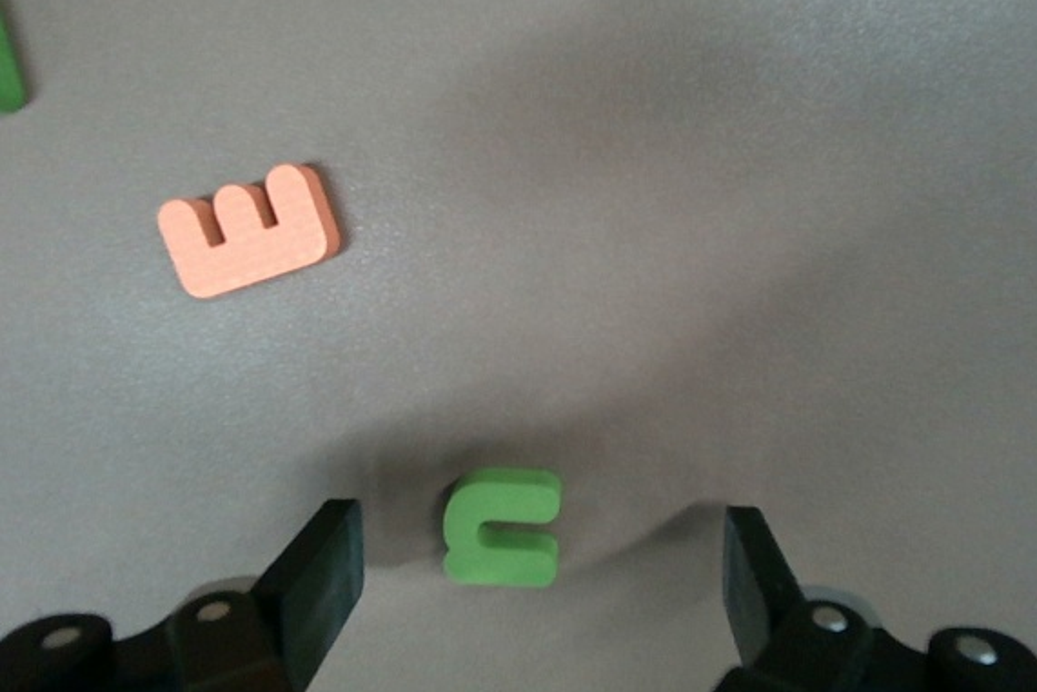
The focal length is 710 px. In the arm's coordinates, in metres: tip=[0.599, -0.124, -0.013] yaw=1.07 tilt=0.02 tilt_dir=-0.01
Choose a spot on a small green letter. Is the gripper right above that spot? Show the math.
Small green letter: pixel (465, 525)
Where the gripper would land: (542, 546)
Offset right in the image ≈ -0.015 m
Offset up in the image ≈ 0.012 m
Image right, in the arm's axes = (cos(yaw), sin(yaw)) = (cos(1.07), sin(1.07)) = (0.480, 0.877)
Image up, in the arm's axes = (-sin(yaw), cos(yaw)) = (-0.877, 0.480)
Move = offset right · image right + offset up · image up = -0.015 · (0.480, 0.877) + 0.012 · (-0.877, 0.480) = (-0.018, -0.007) m
Target = tip + move = (0.599, -0.124) + (-0.018, -0.007) = (0.581, -0.131) m
Distance to move = √((-0.018)² + (-0.007)²) = 0.019 m
Lined up (within 0.02 m)? 0.019 < 0.02, so yes
